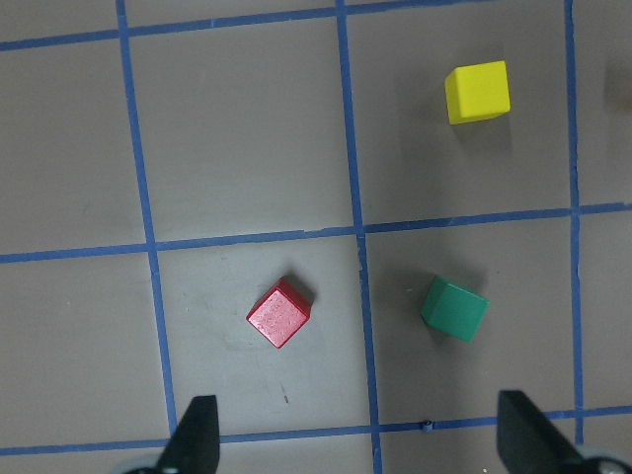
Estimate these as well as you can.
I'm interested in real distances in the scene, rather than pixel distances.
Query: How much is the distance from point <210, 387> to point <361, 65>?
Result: 0.41 meters
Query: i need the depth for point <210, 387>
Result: 0.54 meters
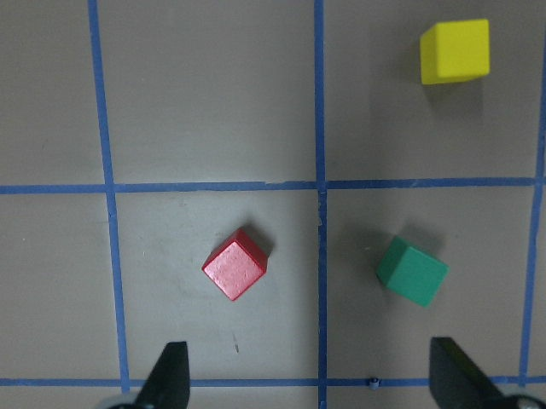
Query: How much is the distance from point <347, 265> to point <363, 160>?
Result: 0.12 meters
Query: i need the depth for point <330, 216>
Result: 0.45 meters
